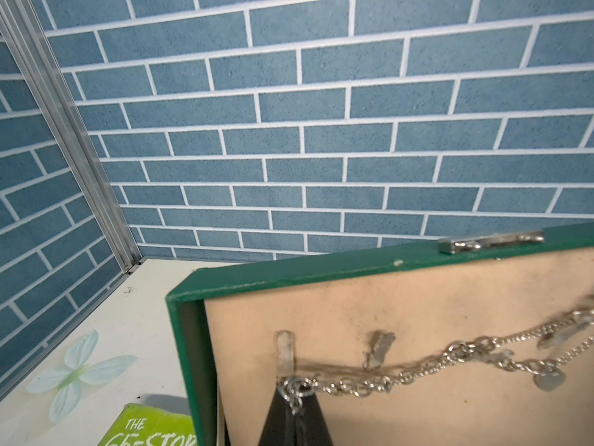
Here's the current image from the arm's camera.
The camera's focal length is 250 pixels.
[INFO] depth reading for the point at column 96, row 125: 41.3 cm
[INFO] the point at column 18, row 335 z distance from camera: 34.9 cm
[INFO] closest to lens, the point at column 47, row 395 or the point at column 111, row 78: the point at column 47, row 395
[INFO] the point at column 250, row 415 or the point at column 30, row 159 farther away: the point at column 30, row 159
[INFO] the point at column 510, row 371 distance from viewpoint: 10.3 cm
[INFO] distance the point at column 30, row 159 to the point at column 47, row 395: 31.1 cm
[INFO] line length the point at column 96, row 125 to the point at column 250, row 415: 49.2 cm
